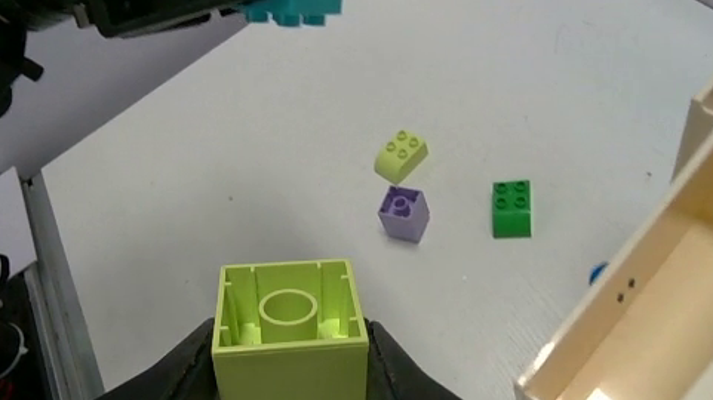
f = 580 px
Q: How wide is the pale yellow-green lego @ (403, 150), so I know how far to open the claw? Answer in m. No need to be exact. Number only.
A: 0.04
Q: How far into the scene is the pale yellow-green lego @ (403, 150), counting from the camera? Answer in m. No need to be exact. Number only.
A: 0.57
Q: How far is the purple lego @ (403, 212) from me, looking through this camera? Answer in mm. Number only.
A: 515
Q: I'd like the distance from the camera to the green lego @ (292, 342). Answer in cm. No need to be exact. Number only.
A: 12
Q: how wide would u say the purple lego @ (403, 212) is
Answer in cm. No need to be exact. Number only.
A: 5
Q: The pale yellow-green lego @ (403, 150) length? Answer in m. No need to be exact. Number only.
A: 0.05
